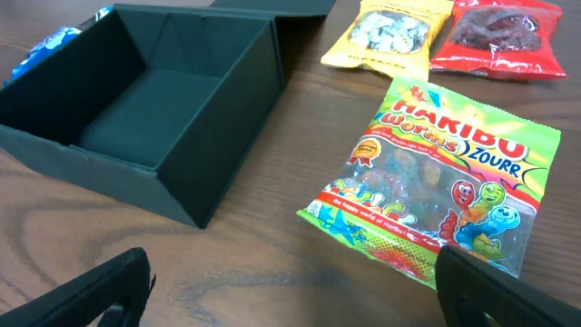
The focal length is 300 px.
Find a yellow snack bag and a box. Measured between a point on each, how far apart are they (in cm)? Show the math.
Yellow snack bag: at (384, 44), depth ~ 31.1 cm
Box: at (133, 114), depth ~ 33.3 cm
Offset across the image ~ 28.6 cm
Depth offset = 33.3 - 31.1 = 2.2 cm
Straight-line distance = sqrt(offset across the image**2 + depth offset**2) = sqrt(28.6**2 + 2.2**2) = 28.7 cm
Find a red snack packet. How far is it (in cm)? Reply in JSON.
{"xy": [497, 45], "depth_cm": 28.4}
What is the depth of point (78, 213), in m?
0.259
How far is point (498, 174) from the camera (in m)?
0.219
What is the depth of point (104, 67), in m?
0.330
